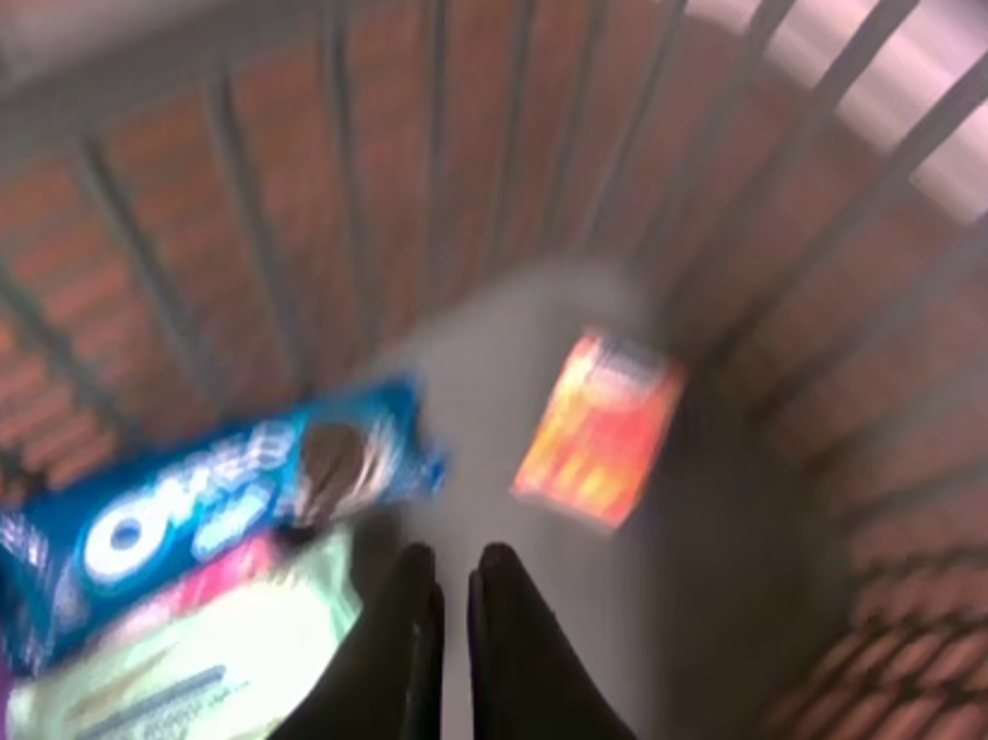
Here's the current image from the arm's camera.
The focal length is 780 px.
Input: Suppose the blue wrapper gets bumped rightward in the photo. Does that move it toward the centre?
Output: Yes.
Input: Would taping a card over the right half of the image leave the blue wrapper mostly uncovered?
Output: Yes.
